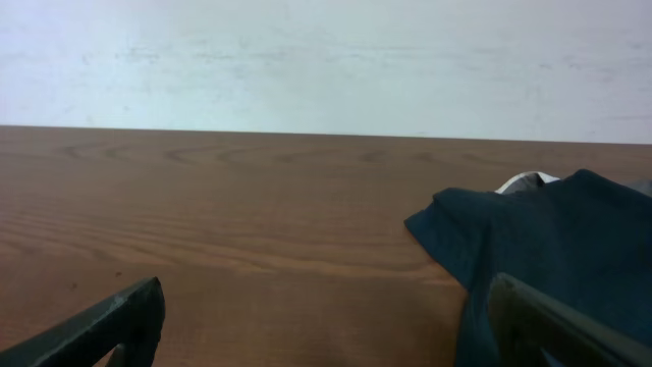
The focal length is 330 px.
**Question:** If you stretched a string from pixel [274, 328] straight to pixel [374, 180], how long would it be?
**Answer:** ~10.3in

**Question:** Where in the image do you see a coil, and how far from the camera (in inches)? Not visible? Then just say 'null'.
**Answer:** null

